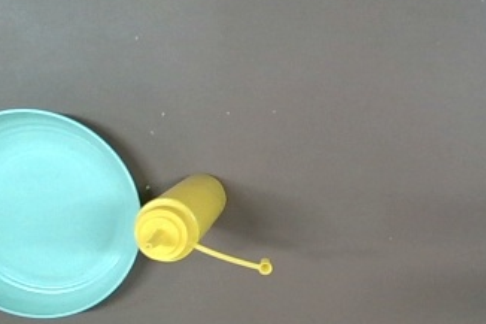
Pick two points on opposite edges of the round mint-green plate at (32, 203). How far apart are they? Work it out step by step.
Actual size ≈ 19.8 cm
Edges: (31, 109), (31, 317)
Size in pixels = 317 - 109 = 208 px
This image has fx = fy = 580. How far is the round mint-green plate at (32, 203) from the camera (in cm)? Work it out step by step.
Depth = focal length * actual size / size in pixels = 580 * 19.8 / 208 = 55.2 cm
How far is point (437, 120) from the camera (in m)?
0.551
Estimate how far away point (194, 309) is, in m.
0.579
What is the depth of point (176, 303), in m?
0.578
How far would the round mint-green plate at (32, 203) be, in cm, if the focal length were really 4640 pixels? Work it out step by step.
Depth = focal length * actual size / size in pixels = 4640 * 19.8 / 208 = 441.7 cm
